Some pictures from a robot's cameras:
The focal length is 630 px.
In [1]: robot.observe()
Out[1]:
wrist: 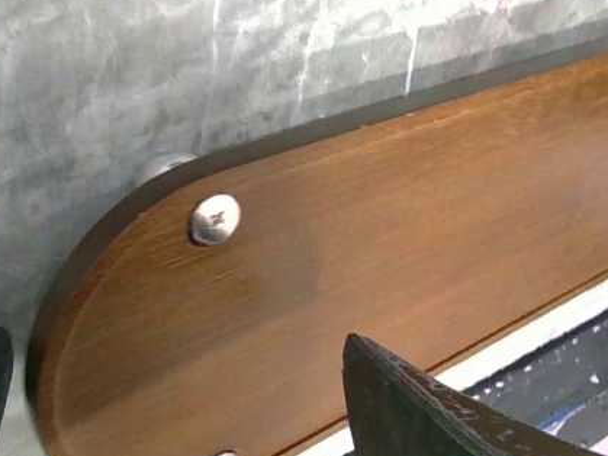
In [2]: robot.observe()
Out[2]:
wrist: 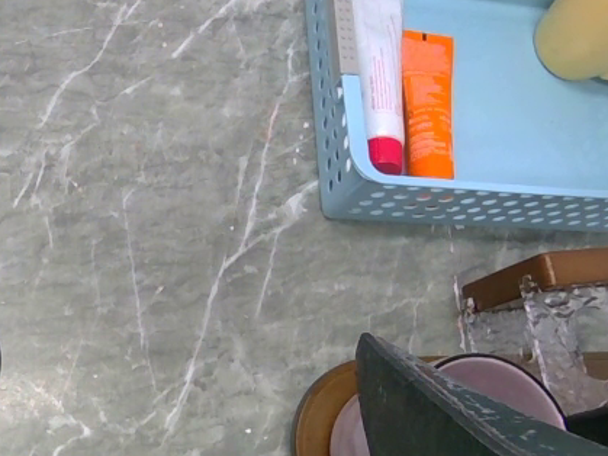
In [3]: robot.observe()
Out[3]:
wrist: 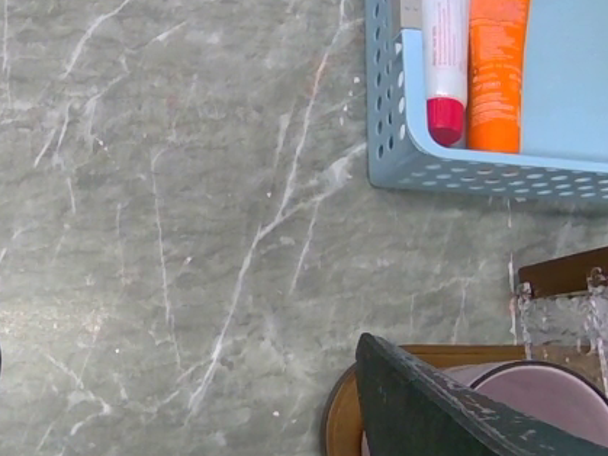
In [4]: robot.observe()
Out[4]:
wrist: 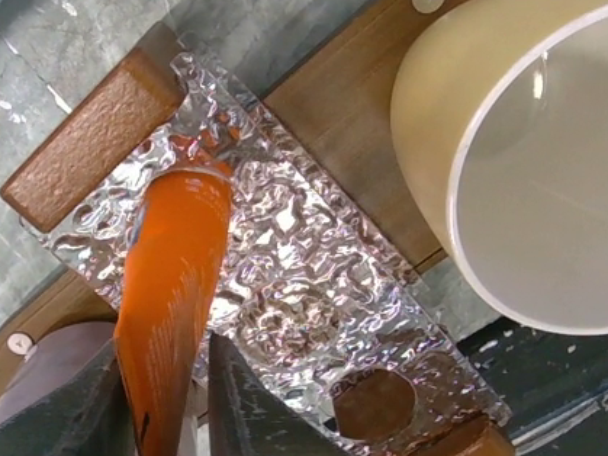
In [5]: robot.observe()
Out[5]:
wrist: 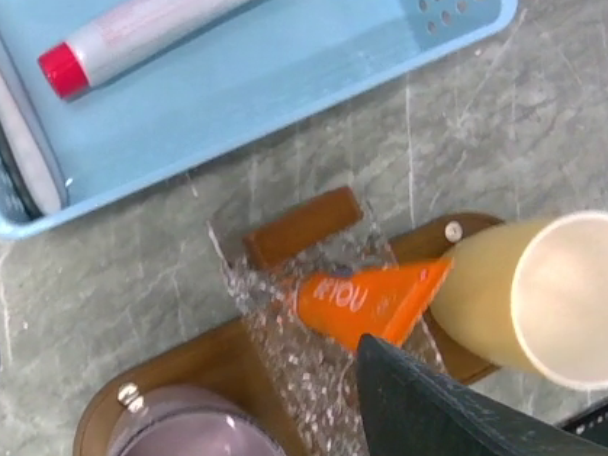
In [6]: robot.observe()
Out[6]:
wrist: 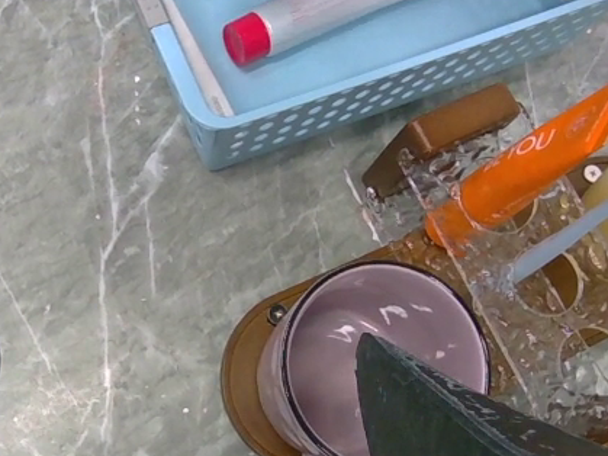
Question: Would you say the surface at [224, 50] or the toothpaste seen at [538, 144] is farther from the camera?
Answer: The surface at [224, 50] is further away.

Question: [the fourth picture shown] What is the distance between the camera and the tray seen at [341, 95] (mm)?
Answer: The camera is 241 mm from the tray seen at [341, 95].

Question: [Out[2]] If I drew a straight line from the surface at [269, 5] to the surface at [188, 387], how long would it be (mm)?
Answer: Close to 281 mm.

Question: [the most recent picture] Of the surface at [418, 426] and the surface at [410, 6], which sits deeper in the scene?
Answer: I'd go with the surface at [410, 6].

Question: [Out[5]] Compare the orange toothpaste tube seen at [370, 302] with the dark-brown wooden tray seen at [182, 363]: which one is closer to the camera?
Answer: Going with the orange toothpaste tube.

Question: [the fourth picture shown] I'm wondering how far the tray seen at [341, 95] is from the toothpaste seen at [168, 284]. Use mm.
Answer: The distance is about 134 mm.

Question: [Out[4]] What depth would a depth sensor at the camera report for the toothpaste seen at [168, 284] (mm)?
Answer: Depth: 128 mm.

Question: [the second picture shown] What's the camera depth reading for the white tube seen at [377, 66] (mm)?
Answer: Around 453 mm.

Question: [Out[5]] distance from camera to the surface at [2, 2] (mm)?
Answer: Depth: 352 mm.

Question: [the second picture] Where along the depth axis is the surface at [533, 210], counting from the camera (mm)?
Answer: It's roughly 419 mm from the lens.

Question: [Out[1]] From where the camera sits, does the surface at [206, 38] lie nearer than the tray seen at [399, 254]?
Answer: yes

